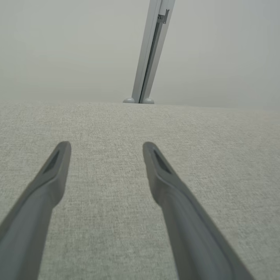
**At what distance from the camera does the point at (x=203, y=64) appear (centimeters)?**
It's 63.4 centimeters away.

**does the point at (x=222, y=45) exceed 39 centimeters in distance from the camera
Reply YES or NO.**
YES

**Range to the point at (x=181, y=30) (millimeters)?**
The point at (x=181, y=30) sits about 554 millimeters away.

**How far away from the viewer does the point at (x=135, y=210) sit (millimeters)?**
It's 159 millimeters away.

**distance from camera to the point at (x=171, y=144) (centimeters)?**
Roughly 24.3 centimeters from the viewpoint.

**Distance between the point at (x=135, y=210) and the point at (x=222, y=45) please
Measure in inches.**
My estimate is 24.6 inches.

